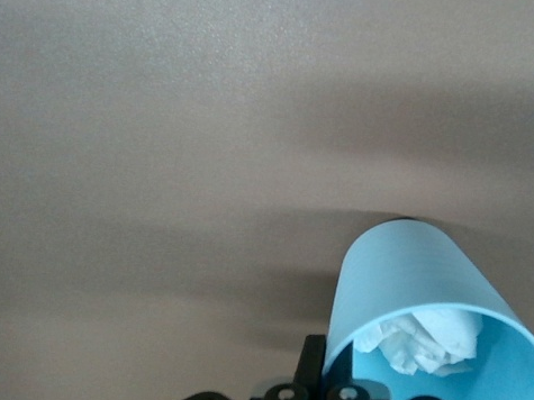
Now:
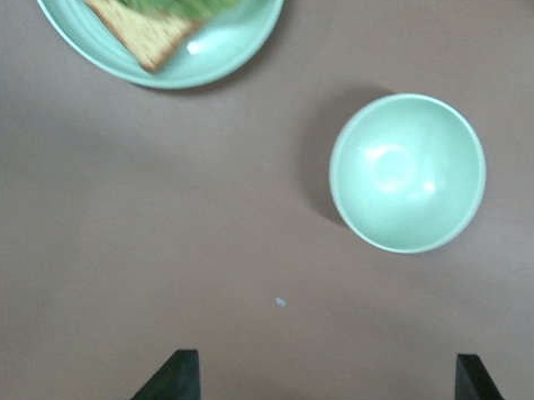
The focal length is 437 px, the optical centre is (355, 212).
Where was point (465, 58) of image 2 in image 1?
out of view
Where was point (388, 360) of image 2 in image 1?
out of view
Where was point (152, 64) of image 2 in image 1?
out of view
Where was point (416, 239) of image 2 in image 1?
out of view
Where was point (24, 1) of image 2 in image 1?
out of view
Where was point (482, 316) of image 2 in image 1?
out of view
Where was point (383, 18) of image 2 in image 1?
out of view
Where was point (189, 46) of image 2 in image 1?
out of view
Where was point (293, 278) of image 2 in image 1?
out of view
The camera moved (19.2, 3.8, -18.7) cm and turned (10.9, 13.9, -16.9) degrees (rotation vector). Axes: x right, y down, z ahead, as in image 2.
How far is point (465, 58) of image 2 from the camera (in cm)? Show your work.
In image 1: out of view, so can't triangulate
Depth ≈ 42.1 cm
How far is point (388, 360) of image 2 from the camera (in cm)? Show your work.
In image 1: out of view, so can't triangulate
Depth ≈ 45.0 cm
